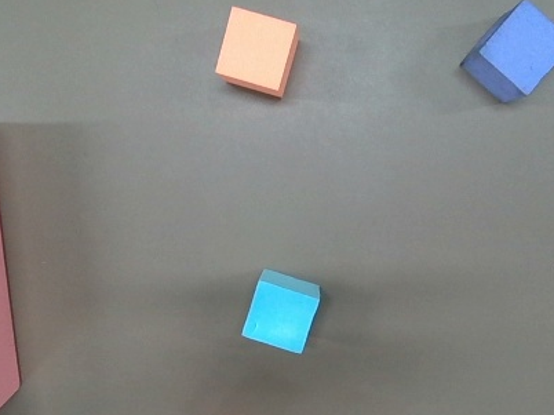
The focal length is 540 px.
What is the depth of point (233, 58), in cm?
47.9
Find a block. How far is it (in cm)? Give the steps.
Pixel: (525, 44)
Edge pixels: (490, 29), (543, 76)
Size in the image = √((543 - 490)² + (76 - 29)²) = 71 px
Physical size ≈ 6.2 cm
Depth = focal length · physical size / size in the image = 540 · 6.2 / 71 = 47.2 cm
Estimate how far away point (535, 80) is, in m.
0.465
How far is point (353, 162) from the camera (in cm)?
54.7
